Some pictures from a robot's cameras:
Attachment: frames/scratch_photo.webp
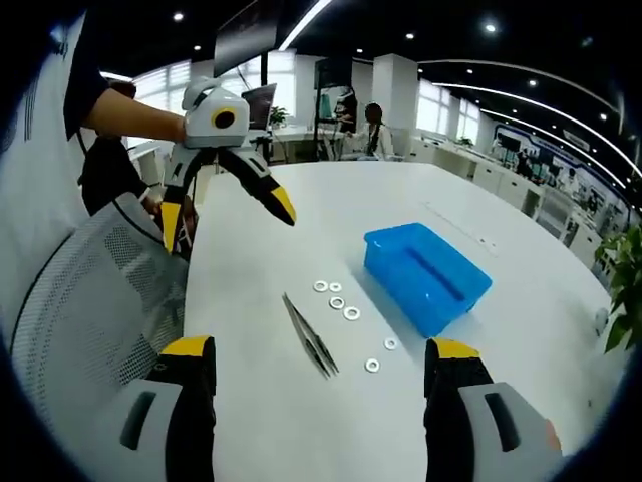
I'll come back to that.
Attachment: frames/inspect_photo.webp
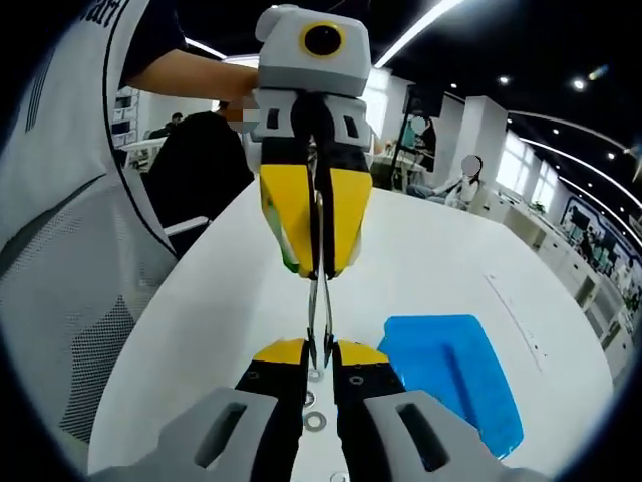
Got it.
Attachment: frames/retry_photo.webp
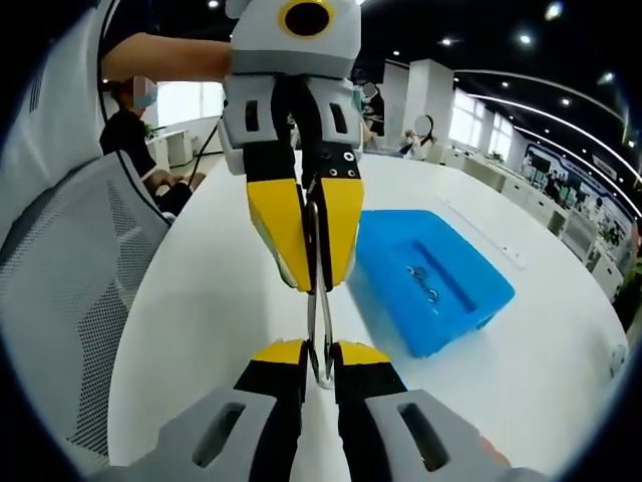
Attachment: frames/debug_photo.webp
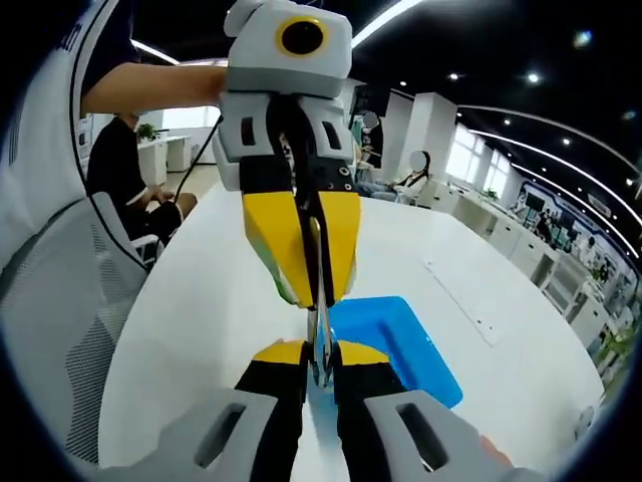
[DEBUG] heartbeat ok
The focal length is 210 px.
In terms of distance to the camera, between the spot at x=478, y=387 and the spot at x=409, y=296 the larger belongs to the spot at x=409, y=296.
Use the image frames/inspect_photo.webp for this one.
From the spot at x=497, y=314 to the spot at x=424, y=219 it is 37 cm.
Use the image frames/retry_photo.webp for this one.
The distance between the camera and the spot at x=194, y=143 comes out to 350 cm.
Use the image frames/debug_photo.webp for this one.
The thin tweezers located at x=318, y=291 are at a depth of 8 cm.
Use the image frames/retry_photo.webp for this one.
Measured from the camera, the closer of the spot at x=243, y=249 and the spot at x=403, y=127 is the spot at x=243, y=249.
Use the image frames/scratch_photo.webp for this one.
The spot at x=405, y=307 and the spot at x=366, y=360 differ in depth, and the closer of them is the spot at x=366, y=360.
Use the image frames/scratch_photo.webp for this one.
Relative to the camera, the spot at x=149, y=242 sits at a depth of 24 cm.
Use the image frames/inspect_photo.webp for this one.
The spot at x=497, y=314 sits 27 cm from the camera.
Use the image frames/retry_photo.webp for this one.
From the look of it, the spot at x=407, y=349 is 16 cm from the camera.
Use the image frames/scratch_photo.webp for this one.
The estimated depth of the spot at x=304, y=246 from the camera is 36 cm.
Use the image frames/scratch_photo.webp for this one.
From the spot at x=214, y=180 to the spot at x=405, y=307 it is 73 cm.
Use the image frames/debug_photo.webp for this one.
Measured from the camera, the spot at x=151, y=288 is 25 cm away.
